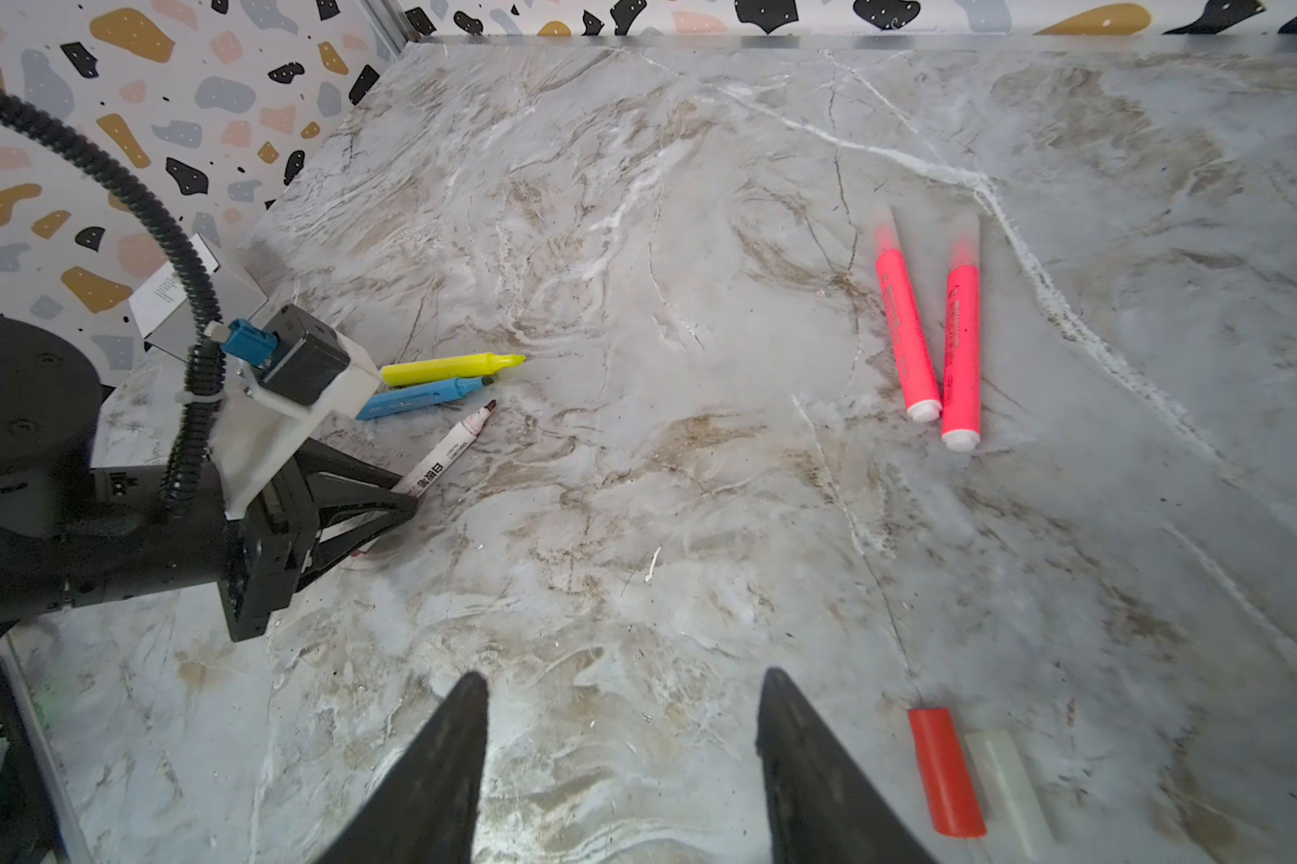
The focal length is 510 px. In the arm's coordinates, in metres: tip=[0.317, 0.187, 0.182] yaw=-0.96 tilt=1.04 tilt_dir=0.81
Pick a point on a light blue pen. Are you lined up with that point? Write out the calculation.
Light blue pen: pixel (415, 397)
Spot straight below the gripper: (742, 723)
Error right in the picture ~ -0.209 m
Error up in the picture ~ 0.190 m
Picture right, in the arm's axes = (cos(yaw), sin(yaw)) = (cos(-0.96), sin(-0.96)) = (0.574, -0.819)
Picture up, in the arm's axes = (-sin(yaw), cos(yaw)) = (0.819, 0.574)
Move = error right * picture right + error up * picture up = -0.209 * (0.574, -0.819) + 0.190 * (0.819, 0.574) = (0.036, 0.280) m
Goal = tip + move = (0.317, 0.187) + (0.036, 0.280) = (0.353, 0.467) m
Distance to move = sqrt(0.036**2 + 0.280**2) = 0.282 m
Lined up (within 0.02 m)? 0.282 >= 0.02, so no
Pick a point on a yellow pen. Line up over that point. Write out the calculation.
Yellow pen: pixel (470, 366)
Spot straight below the gripper: (742, 723)
Error right in the picture ~ -0.166 m
Error up in the picture ~ 0.206 m
Picture right, in the arm's axes = (cos(yaw), sin(yaw)) = (cos(-0.96), sin(-0.96)) = (0.574, -0.819)
Picture up, in the arm's axes = (-sin(yaw), cos(yaw)) = (0.819, 0.574)
Move = error right * picture right + error up * picture up = -0.166 * (0.574, -0.819) + 0.206 * (0.819, 0.574) = (0.073, 0.254) m
Goal = tip + move = (0.317, 0.187) + (0.073, 0.254) = (0.390, 0.441) m
Distance to move = sqrt(0.073**2 + 0.254**2) = 0.264 m
Already lined up (within 0.02 m)? 0.264 >= 0.02, so no
